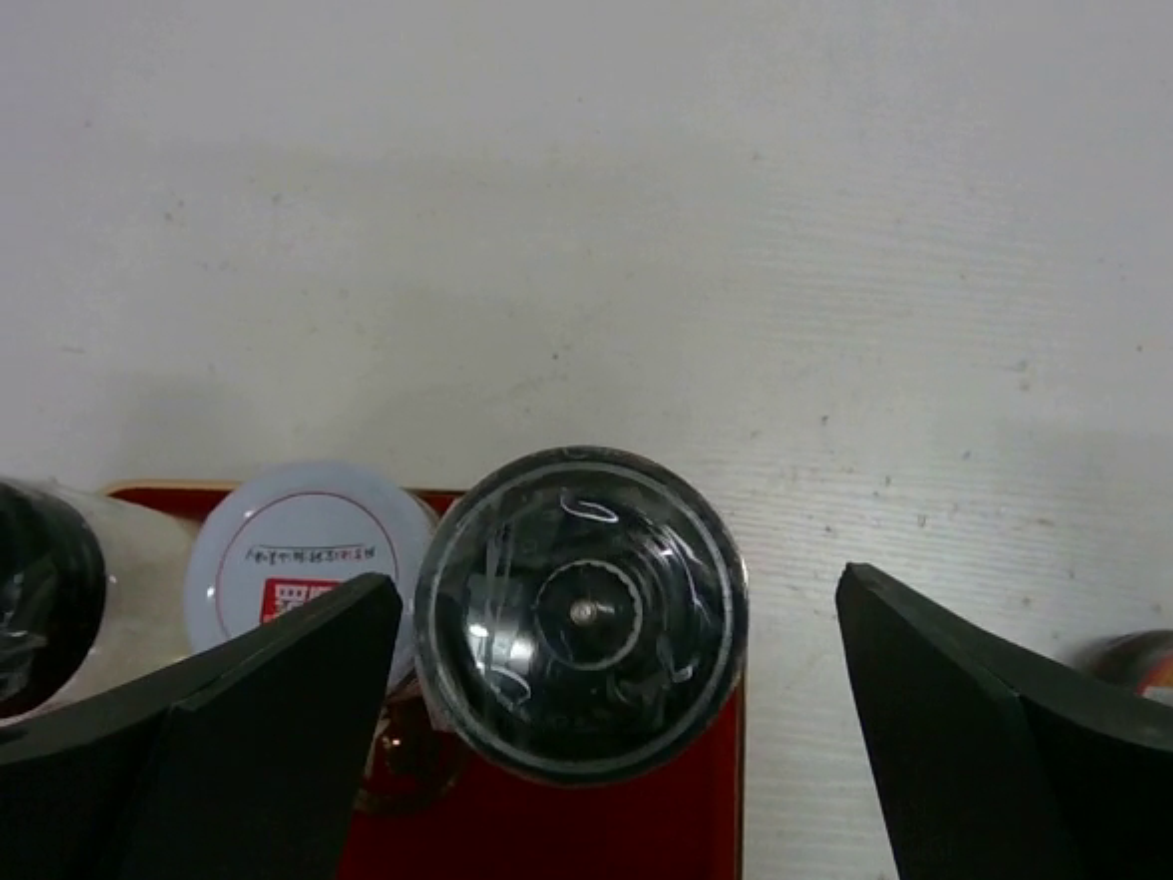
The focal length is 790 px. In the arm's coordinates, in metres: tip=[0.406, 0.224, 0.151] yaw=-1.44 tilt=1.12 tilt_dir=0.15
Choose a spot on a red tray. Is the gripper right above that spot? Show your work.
Red tray: pixel (525, 869)
Where the gripper would land: (615, 587)
Gap right in the picture ~ -0.040 m
Gap up in the picture ~ -0.076 m
Picture right, in the arm's axes = (cos(yaw), sin(yaw)) = (cos(-1.44), sin(-1.44)) = (0.130, -0.991)
Picture up, in the arm's axes = (-sin(yaw), cos(yaw)) = (0.991, 0.130)
Move = gap right * picture right + gap up * picture up = -0.040 * (0.130, -0.991) + (-0.076) * (0.991, 0.130) = (-0.081, 0.030) m
Goal = tip + move = (0.406, 0.224) + (-0.081, 0.030) = (0.325, 0.254) m
Length of the move = sqrt((-0.081)**2 + 0.030**2) = 0.086 m
Lined up (within 0.02 m)? 0.086 >= 0.02, so no
